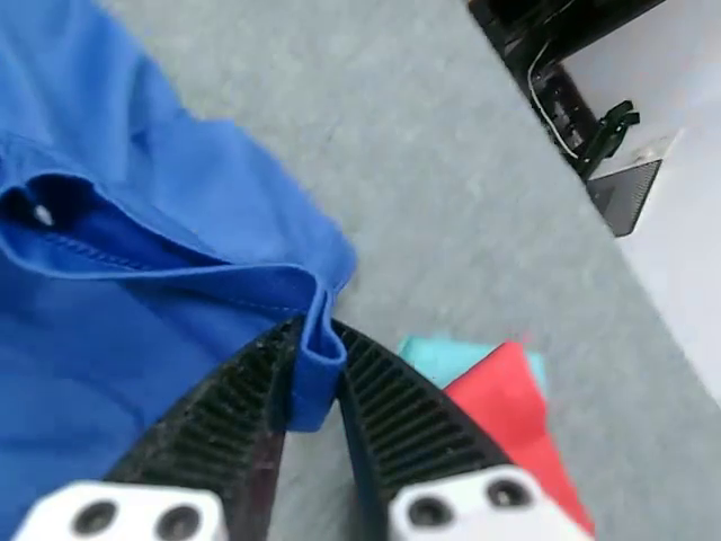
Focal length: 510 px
How much extra depth does pixel column 163, row 140 have over pixel column 51, row 148 in centimetres? Just the number. Answer: 3.7
